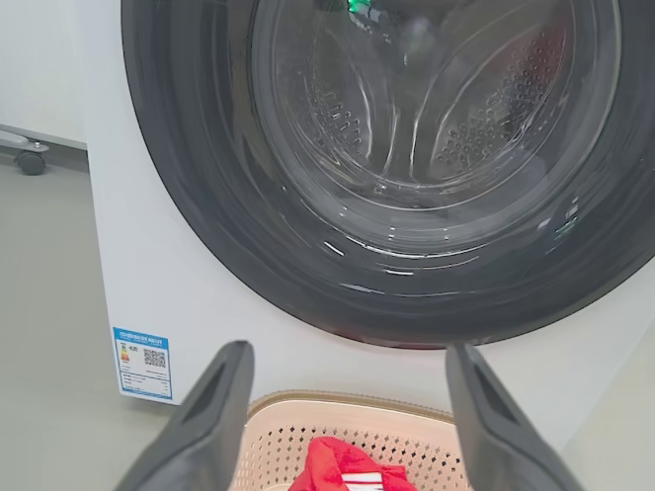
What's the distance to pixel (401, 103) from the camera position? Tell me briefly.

In this image, the depth of pixel (401, 103) is roughly 455 mm.

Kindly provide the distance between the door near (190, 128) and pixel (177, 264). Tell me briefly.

Measured in 3D, the distance from the door near (190, 128) to pixel (177, 264) is 151 mm.

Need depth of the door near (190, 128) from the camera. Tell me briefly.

From the lens, the door near (190, 128) is about 437 mm away.

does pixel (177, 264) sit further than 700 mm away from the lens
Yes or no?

No.

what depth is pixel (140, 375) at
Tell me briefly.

The z-distance from the camera to pixel (140, 375) is 603 mm.

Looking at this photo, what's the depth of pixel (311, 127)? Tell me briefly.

The z-distance from the camera to pixel (311, 127) is 473 mm.

